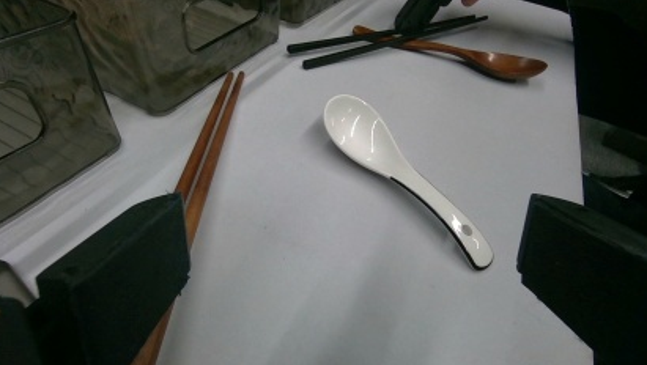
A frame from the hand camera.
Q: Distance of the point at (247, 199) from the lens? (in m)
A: 0.191m
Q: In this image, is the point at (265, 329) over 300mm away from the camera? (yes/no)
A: No
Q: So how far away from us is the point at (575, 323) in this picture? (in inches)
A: 2.8in
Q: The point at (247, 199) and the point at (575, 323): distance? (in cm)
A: 15.5cm
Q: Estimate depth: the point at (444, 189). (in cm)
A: 21.5cm
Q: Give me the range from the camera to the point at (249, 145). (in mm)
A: 219mm
